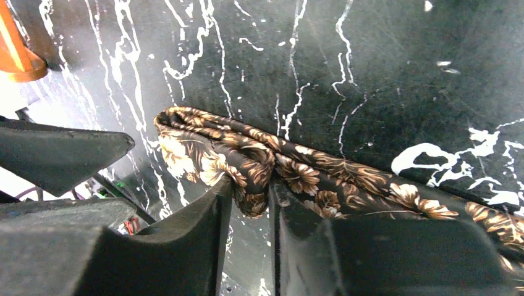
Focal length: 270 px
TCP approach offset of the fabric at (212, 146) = 0.9 cm.
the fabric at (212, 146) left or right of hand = Left.
